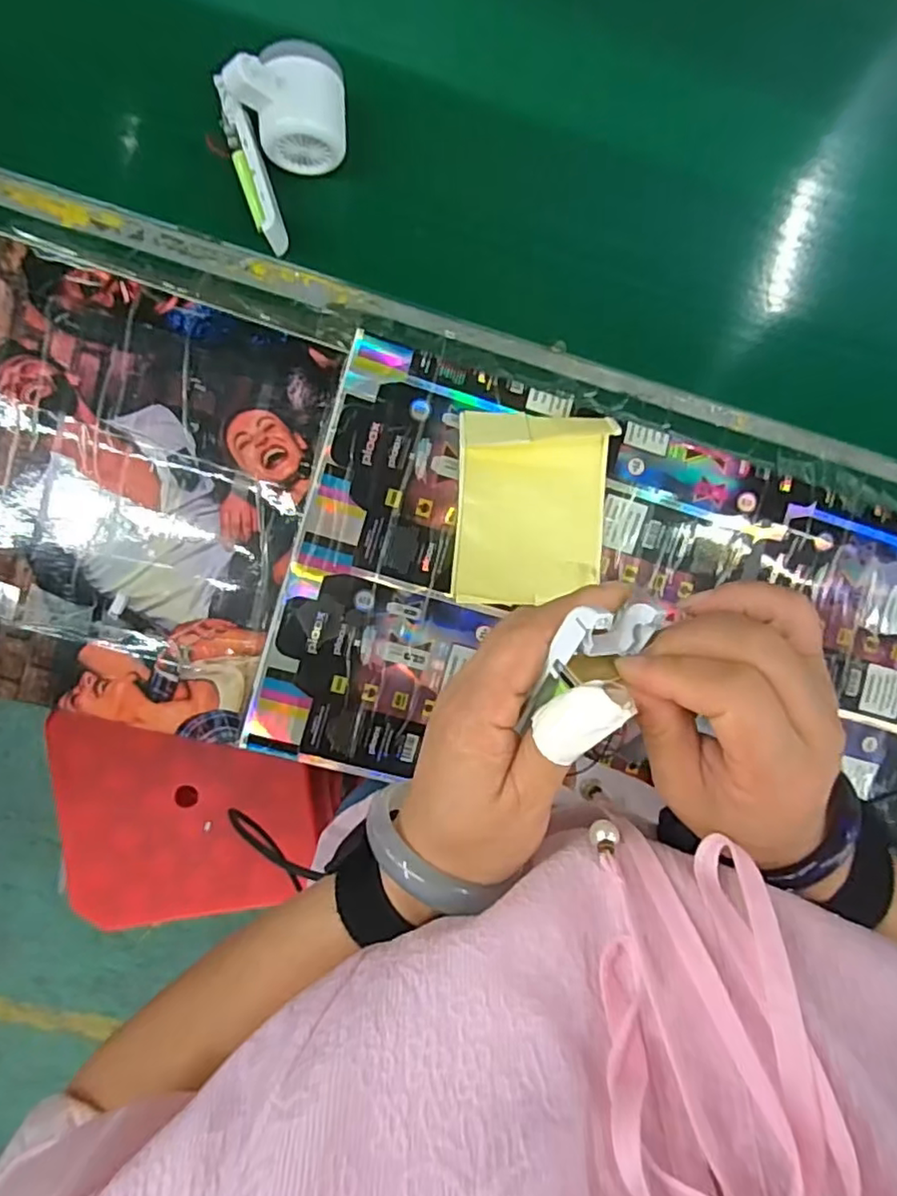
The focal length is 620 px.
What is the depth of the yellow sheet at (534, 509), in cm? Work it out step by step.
Edges: (533, 415), (533, 605)
Actual size ≈ 14.1 cm
Size in pixels = 605 - 415 = 190 px
Distance = focal length × actual size / size in pixels = 620 × 14.1 / 190 = 46.0 cm
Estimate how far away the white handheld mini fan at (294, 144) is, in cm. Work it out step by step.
Edges: (233, 55), (286, 255)
Actual size ≈ 13.9 cm
Size in pixels = √((286 - 233)² + (255 - 55)²) = 207 px
Distance = focal length × actual size / size in pixels = 620 × 13.9 / 207 = 41.6 cm
